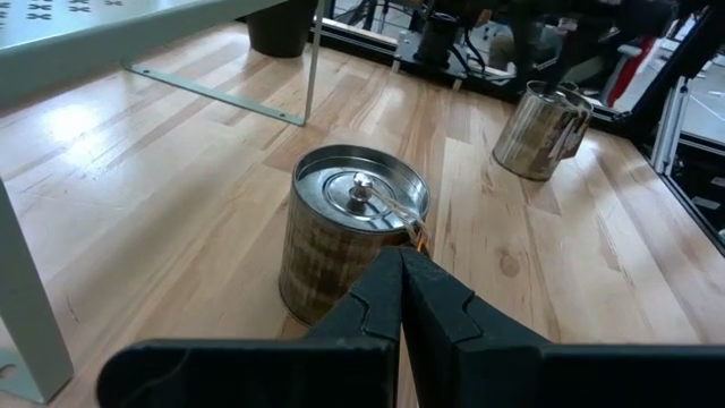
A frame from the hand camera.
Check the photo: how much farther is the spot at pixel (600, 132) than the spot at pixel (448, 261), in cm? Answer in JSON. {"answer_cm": 35}
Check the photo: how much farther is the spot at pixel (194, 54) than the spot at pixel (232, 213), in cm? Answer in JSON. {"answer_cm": 21}
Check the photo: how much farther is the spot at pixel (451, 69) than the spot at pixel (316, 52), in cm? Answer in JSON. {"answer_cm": 28}
